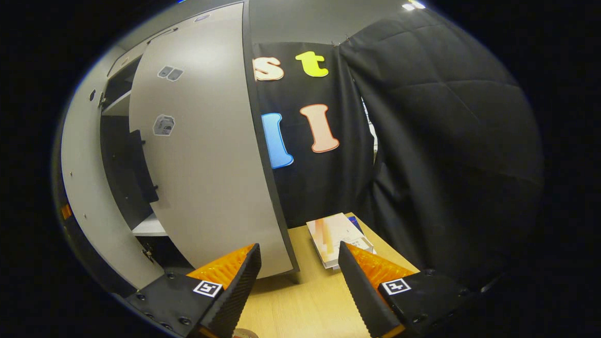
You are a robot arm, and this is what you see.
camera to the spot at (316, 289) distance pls 388 mm.
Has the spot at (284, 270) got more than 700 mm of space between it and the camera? No
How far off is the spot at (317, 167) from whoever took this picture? The spot at (317, 167) sits about 883 mm away.
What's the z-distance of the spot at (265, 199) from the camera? It's about 313 mm away.
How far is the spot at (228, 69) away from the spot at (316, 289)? Around 702 mm, point to point.
